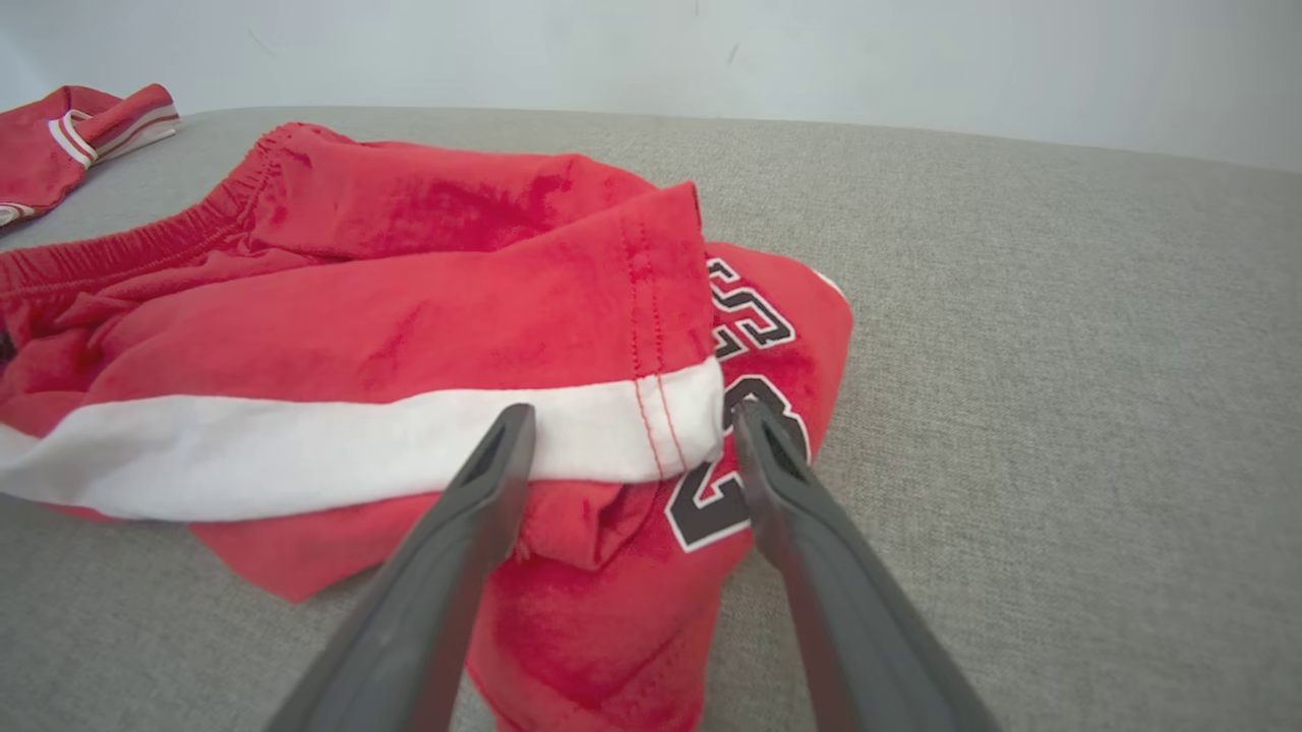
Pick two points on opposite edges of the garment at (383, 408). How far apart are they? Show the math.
Real size ≈ 14.2 cm
Edge pixels: (299, 599), (496, 154)
Size in pixels = √((496 − 299)² + (599 − 154)²) = 487 px
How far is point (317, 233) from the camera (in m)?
0.180
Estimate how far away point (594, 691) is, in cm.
9.4
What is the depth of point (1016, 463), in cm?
13.3
